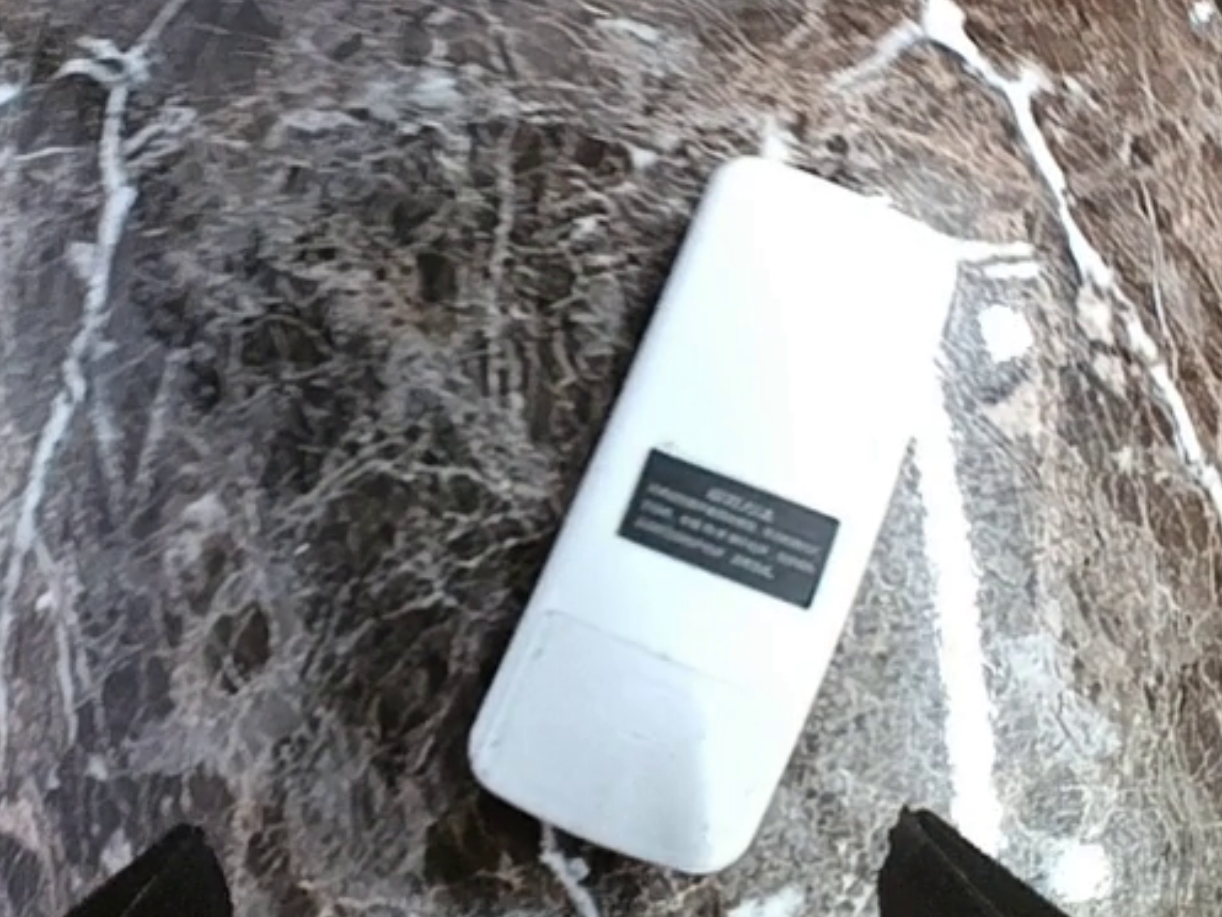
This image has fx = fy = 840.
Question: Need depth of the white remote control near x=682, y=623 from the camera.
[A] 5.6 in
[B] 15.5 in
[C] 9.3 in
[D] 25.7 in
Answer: A

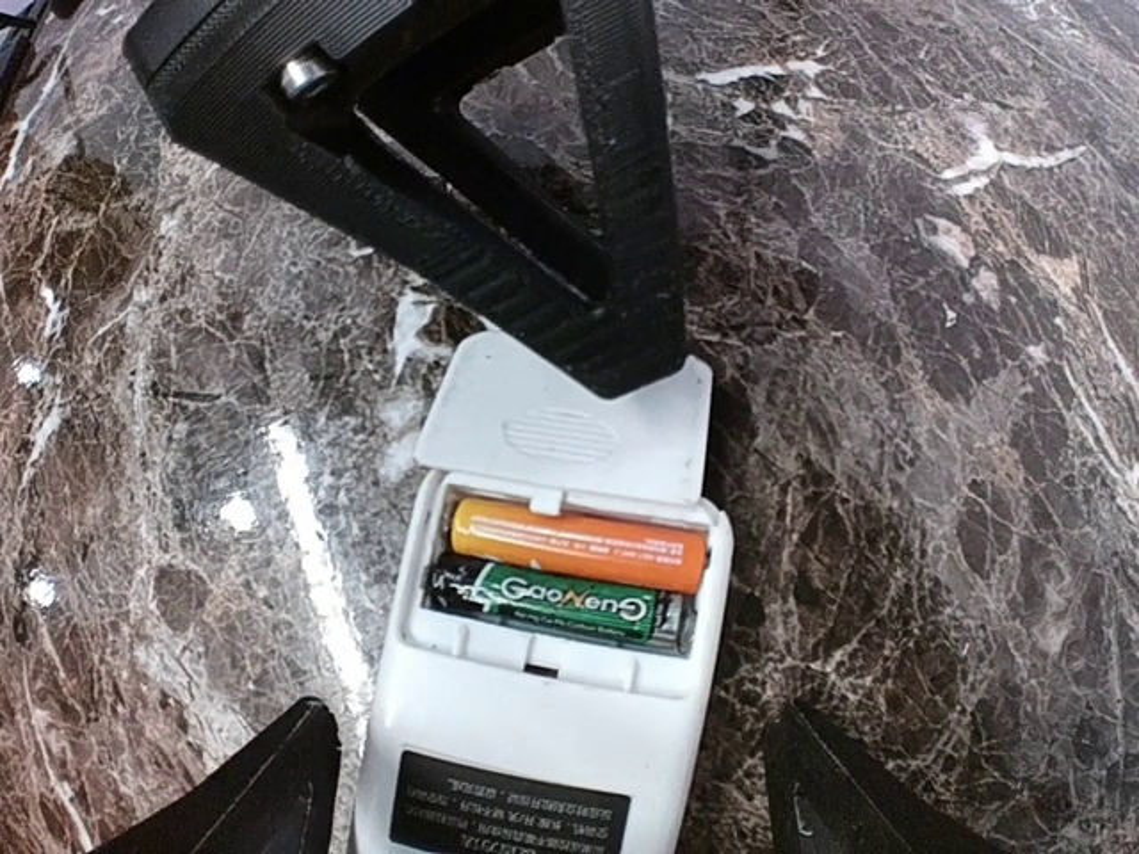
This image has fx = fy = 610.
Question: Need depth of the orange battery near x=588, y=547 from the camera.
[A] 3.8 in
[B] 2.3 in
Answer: A

